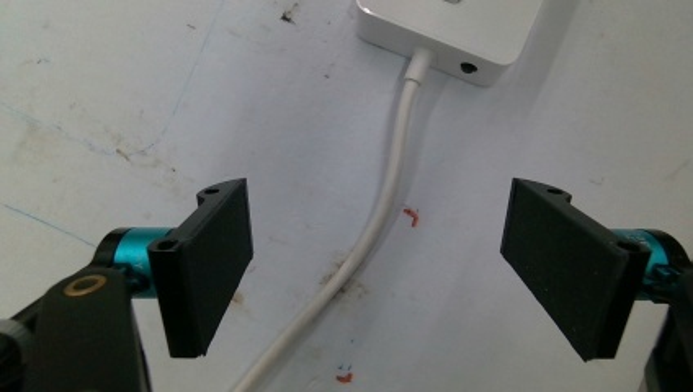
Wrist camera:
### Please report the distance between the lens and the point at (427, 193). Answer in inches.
7.7

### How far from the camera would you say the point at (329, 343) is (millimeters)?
195

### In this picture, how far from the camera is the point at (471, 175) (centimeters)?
19.6

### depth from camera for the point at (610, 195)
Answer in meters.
0.191

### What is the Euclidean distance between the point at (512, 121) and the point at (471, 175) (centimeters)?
3.8

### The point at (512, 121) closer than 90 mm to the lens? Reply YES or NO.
NO

